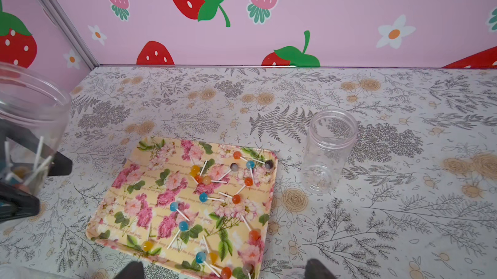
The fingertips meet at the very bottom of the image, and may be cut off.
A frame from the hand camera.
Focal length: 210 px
Quick check: fingertips to the held jar at pixel column 13, row 119, along the approach axis, how far? No need to be exact. Reply in plain English.
Answer:
It's 3 inches.
Quick check: fingertips to the candies, along the approach axis, how far? No need to be exact. Reply in plain English.
Answer:
It's 3 inches.
Quick check: fingertips to the empty jar at pixel column 330, row 154, along the approach axis, how far? No need to be exact. Reply in plain English.
Answer:
It's 6 inches.
The candies: lateral and vertical shift needed to align the TCP? No need to be exact. Reply in plain English.
Answer:
Roughly 6 inches left and 0 inches up.
How big a vertical shift, in the gripper frame, aims the gripper at the held jar at pixel column 13, row 119? No need to be exact. Reply in plain English.
Answer:
2 inches up relative to the gripper axis.
What's the left-right separation from the fingertips to the empty jar at pixel column 330, row 154? No need to be exact. Reply in plain English.
Answer:
My estimate is 5 inches right.
